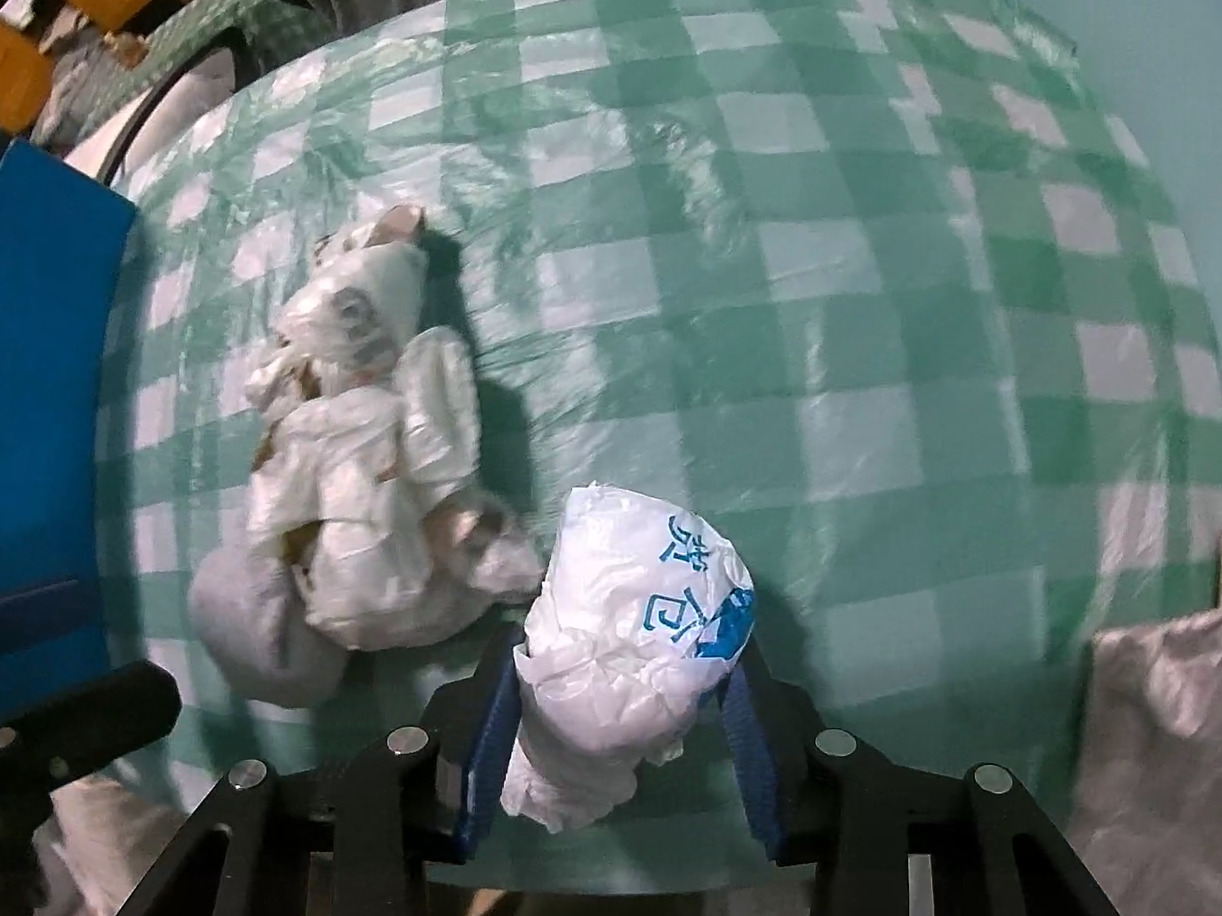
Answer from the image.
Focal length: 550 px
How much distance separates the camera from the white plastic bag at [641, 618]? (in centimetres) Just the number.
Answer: 10.1
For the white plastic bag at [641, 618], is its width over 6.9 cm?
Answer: no
